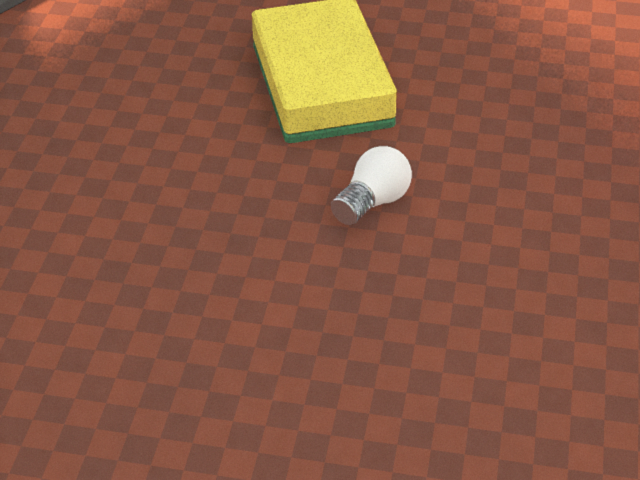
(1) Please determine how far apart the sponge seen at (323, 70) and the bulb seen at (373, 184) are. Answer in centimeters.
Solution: roughly 9.7 centimeters
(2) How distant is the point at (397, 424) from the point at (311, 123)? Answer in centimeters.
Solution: roughly 20.3 centimeters
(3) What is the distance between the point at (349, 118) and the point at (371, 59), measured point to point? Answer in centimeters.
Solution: roughly 4.0 centimeters
